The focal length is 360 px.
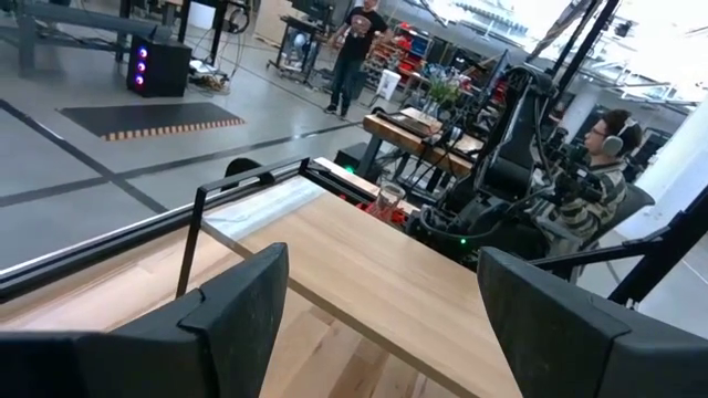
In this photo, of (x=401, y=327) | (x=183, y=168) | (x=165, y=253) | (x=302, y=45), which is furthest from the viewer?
(x=302, y=45)

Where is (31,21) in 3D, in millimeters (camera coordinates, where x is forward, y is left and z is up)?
(2451, 2234, 1242)

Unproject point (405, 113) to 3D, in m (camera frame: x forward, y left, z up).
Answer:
(2.126, -0.292, 0.525)

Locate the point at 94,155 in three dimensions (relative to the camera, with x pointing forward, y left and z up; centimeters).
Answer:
(206.3, 152.0, 27.1)

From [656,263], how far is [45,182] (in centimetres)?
231.2

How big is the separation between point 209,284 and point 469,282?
414 millimetres

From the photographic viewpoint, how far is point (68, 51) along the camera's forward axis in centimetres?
324.8

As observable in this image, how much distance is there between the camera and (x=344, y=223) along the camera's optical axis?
45.3cm

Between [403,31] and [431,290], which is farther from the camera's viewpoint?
[403,31]

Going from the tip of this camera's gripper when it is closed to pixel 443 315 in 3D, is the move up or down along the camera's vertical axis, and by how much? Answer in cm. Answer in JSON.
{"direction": "down", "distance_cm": 9.6}

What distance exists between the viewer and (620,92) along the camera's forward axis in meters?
3.893

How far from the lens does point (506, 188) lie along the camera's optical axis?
549 mm

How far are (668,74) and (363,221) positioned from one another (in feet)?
15.491

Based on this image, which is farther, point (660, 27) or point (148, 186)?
point (660, 27)

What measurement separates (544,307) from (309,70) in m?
5.241

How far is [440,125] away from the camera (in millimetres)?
2082

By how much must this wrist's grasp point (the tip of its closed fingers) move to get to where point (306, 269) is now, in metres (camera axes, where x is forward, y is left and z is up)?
(0.236, 0.057, -0.046)

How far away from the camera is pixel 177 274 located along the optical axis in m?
0.477

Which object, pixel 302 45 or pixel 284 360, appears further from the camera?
pixel 302 45

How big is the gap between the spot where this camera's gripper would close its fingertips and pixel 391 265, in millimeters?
306

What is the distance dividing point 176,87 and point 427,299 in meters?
3.526

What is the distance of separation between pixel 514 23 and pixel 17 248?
453.9 centimetres

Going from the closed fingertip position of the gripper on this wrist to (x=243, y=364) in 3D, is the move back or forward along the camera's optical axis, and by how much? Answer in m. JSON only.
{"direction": "back", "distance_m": 0.033}

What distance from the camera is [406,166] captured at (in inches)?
120.28

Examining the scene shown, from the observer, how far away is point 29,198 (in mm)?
1595

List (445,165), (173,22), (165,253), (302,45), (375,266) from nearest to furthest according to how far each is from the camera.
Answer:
(375,266)
(165,253)
(445,165)
(173,22)
(302,45)

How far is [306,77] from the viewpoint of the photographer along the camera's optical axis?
4980 mm
